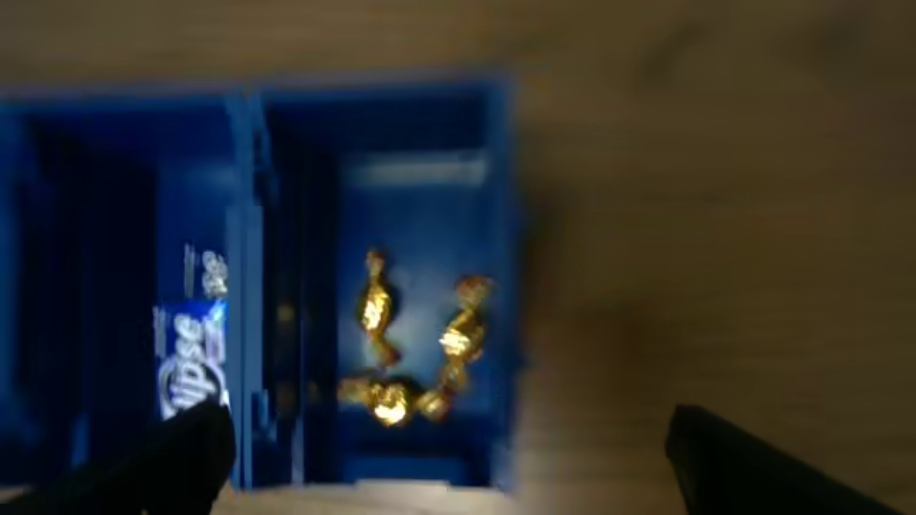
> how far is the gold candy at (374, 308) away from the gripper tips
14.6 centimeters
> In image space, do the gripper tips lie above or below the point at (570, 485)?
above
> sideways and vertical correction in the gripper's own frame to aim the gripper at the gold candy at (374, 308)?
left by 4.4 centimeters, then down by 6.0 centimeters
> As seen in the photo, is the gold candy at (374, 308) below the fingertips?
no
